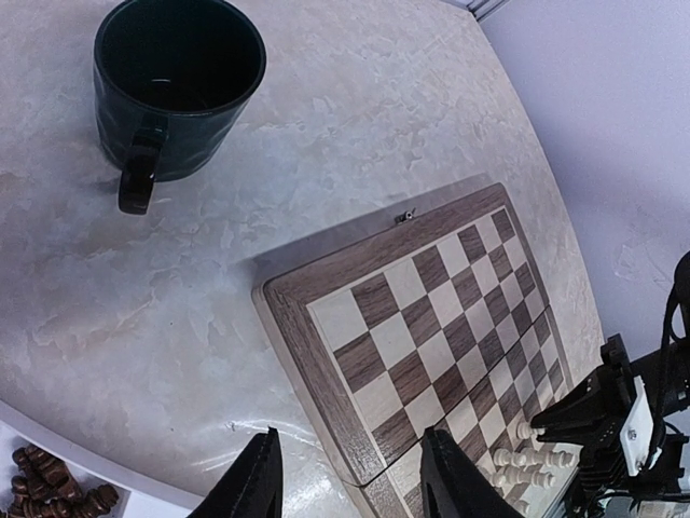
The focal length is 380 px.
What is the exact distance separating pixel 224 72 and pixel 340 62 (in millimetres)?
161

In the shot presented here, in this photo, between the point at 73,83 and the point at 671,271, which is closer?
the point at 73,83

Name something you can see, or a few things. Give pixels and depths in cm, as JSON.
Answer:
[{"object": "dark mug", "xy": [177, 86], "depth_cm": 21.9}]

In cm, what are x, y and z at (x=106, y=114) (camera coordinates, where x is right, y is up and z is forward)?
(-11.7, 7.0, 15.1)

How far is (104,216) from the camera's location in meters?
0.193

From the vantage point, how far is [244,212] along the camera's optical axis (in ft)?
0.800

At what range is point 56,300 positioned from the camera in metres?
0.168

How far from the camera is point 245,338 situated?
0.225 m

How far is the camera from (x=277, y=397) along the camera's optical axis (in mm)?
226

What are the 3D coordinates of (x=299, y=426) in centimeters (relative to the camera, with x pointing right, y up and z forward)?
(-3.0, -10.8, 22.8)

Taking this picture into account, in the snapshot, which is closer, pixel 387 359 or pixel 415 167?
pixel 387 359

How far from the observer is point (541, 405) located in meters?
0.335

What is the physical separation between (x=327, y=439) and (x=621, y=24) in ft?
2.239

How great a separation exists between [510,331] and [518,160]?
0.256 meters

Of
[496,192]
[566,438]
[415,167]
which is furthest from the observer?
[496,192]

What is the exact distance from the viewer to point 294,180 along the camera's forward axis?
0.270 meters

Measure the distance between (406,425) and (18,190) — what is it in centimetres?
29.2

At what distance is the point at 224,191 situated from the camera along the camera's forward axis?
0.239m
